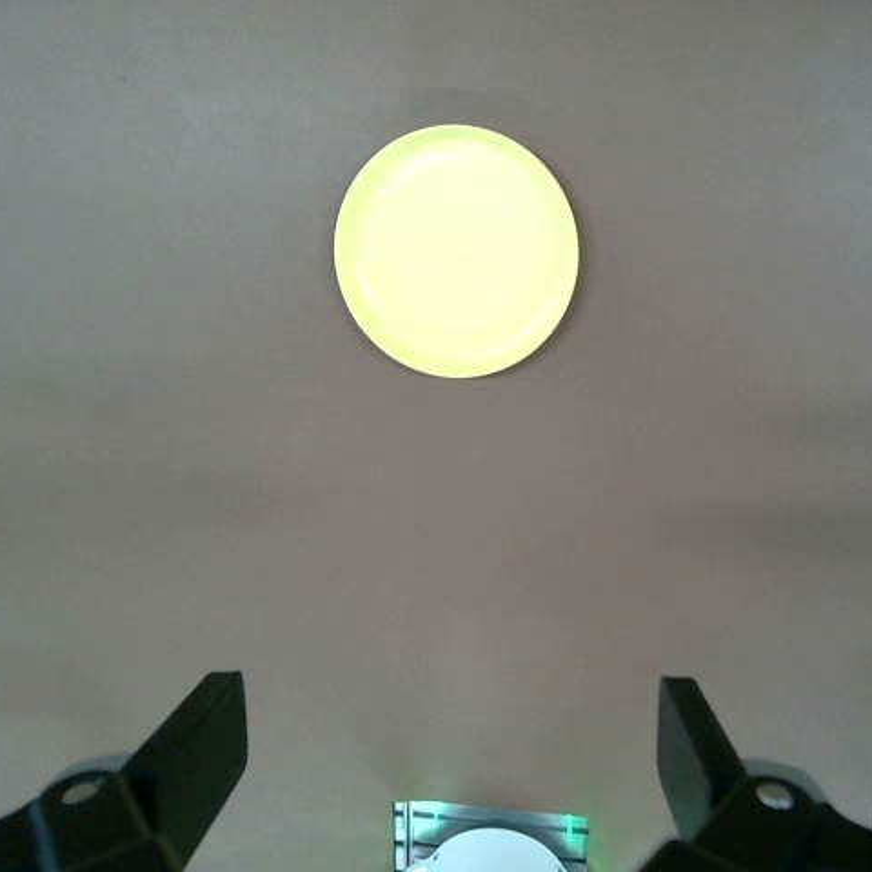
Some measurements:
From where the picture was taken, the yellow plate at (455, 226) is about 536mm away.
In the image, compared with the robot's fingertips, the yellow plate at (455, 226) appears higher.
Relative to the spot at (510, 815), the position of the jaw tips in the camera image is higher.
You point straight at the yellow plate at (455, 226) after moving 24mm to the left and 178mm up.
